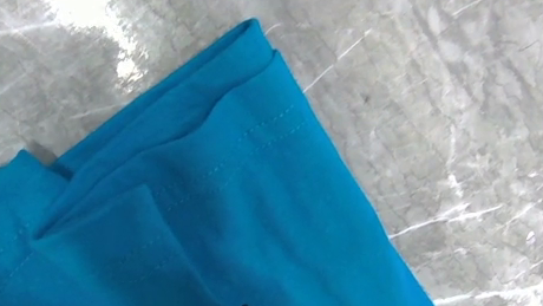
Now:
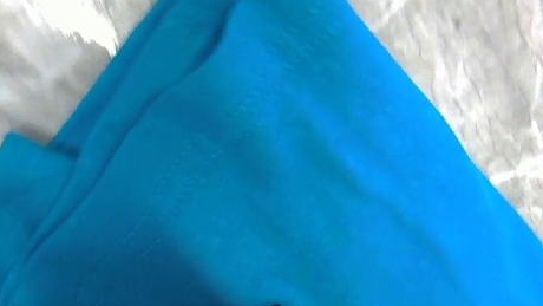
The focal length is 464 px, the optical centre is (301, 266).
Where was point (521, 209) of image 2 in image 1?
[442, 252]
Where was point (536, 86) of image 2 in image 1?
[451, 145]
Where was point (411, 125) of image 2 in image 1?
[322, 188]
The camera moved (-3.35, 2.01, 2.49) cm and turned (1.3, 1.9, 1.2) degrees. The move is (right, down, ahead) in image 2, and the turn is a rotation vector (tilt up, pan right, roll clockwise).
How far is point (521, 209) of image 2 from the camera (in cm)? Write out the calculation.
In image 1: (442, 252)
Lens distortion: small
Corrected for the turn = (442, 252) rotated by (-1.3, -1.9, -1.2) degrees = (425, 260)
Disparity in x = 425 - 521 = -96 px
Pixels from centre = 425 - 301 = 124 px
Depth = (focal length * move right - pixels from centre * move ahead) / disparity = (464 * (-3.35) - 124 * 2.49) / (-96) = (-1554.4 - 308.76) / (-96) = -1863.16 / (-96) = 19.4 cm
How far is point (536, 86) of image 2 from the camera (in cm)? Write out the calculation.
In image 1: (451, 145)
Lens distortion: small
Corrected for the turn = (451, 145) rotated by (-1.3, -1.9, -1.2) degrees = (431, 154)
Disparity in x = 431 - 536 = -105 px
Pixels from centre = 431 - 301 = 130 px
Depth = (focal length * move right - pixels from centre * move ahead) / disparity = (464 * (-3.35) - 130 * 2.49) / (-105) = (-1554.4 - 323.7) / (-105) = -1878.1 / (-105) = 17.9 cm
